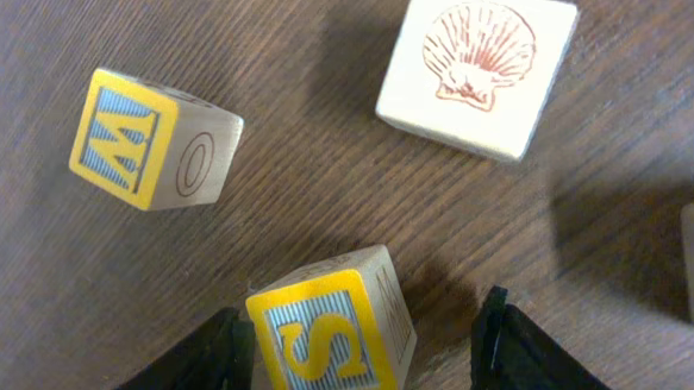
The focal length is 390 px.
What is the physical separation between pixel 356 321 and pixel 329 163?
0.170 feet

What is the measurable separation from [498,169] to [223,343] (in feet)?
0.263

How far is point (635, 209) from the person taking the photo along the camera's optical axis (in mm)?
96

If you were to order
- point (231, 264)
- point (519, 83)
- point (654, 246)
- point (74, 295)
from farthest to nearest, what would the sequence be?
point (74, 295)
point (231, 264)
point (654, 246)
point (519, 83)

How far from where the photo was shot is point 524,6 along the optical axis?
0.237ft

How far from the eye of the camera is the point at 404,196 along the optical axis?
0.370 ft

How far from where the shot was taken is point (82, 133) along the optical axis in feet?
0.347

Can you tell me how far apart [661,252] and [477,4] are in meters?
0.076

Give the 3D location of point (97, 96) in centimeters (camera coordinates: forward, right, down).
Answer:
(10.4, -6.8, -2.7)

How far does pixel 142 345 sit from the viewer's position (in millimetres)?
144

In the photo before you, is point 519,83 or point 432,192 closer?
point 519,83

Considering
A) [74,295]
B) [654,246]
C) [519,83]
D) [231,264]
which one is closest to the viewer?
[519,83]

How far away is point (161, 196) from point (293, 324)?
0.164 feet

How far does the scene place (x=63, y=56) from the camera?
0.487 ft

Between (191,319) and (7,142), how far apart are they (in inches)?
4.42

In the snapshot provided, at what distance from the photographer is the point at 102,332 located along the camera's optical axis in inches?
5.88

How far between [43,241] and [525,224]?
18.1 cm

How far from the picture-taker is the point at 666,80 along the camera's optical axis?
0.093 m

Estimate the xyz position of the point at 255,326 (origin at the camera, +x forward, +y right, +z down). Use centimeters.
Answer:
(9.0, -2.1, 3.1)

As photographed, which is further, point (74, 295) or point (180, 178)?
point (74, 295)

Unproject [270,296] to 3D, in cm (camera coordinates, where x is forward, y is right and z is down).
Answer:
(8.9, -1.8, 2.3)

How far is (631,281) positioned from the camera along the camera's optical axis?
0.097 metres

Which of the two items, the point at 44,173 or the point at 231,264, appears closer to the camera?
the point at 231,264
